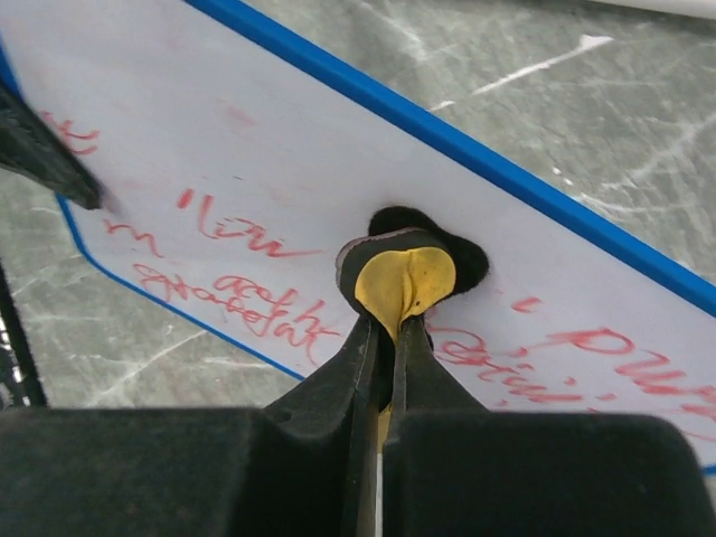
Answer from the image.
Estimate the true distance between the spot at pixel <555, 232> and the spot at pixel <69, 264>. A rough figure will do. -> 321 mm
Tell me the distance from the viewpoint to the spot at pixel <130, 455>. A rough figure will do. -> 33 mm
From where this photo was taken, how far away is the spot at pixel <69, 264>? A rough figure will do. -> 340 mm
Estimate how far from the lens the spot at pixel <707, 367> is. A rough figure will do. -> 138 mm
I'd like to know the distance between the spot at pixel <449, 337> and the spot at pixel <707, 367>. A rough figure will do. -> 90 mm
If you stretched a string from the spot at pixel <130, 455> straight to the spot at pixel <482, 106>, how long would it be? A rough figure will do. -> 320 mm
Say how much deeper the spot at pixel <482, 106> sits than the spot at pixel <440, 226>. A rough figure will do. -> 165 mm
